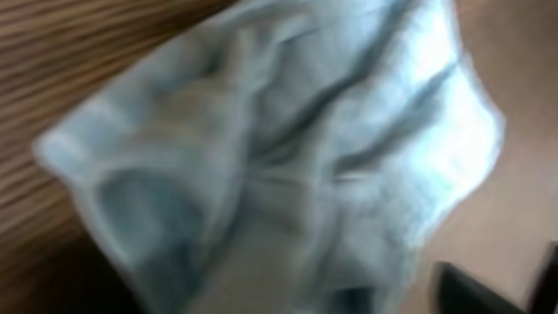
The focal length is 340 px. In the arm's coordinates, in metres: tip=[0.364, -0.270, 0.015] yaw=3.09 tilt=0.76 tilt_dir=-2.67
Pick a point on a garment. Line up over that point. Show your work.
Garment: at (268, 162)
Where the gripper would land: (277, 266)
Gap right in the picture ≈ 0.003 m
Gap up in the picture ≈ 0.029 m
Picture right, in the arm's axes = (cos(yaw), sin(yaw)) = (cos(3.09), sin(3.09)) = (-0.999, 0.052)
Picture up, in the arm's axes = (-sin(yaw), cos(yaw)) = (-0.052, -0.999)
Move = gap right · picture right + gap up · picture up = 0.003 · (-0.999, 0.052) + 0.029 · (-0.052, -0.999) = (-0.005, -0.029) m
New position = tip + move = (0.364, -0.270) + (-0.005, -0.029) = (0.359, -0.299) m
Distance to move = √((-0.005)² + (-0.029)²) = 0.029 m
Lined up before the move (within 0.02 m)? 0.029 ≥ 0.02, so no
